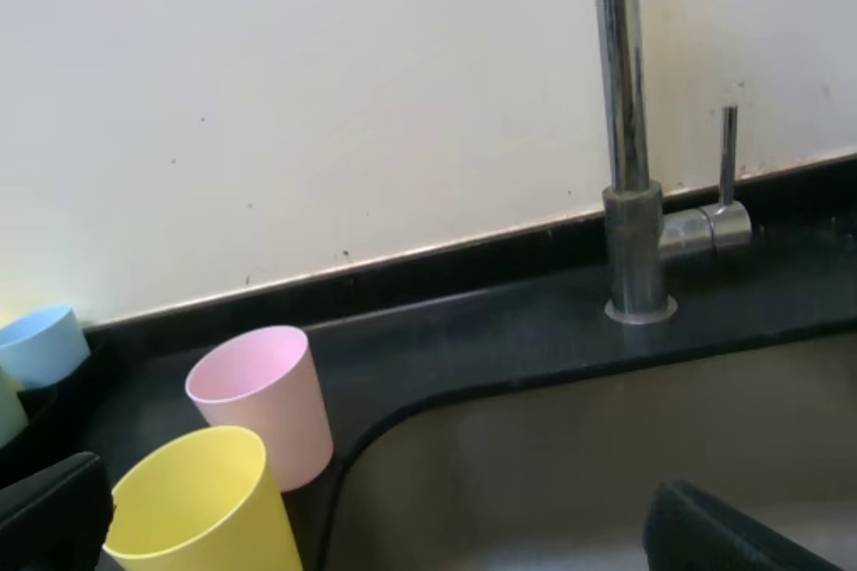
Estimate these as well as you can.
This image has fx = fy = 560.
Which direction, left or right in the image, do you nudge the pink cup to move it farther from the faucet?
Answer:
left
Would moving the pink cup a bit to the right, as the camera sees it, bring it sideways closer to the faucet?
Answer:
yes
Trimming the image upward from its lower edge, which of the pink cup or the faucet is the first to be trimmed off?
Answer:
the pink cup
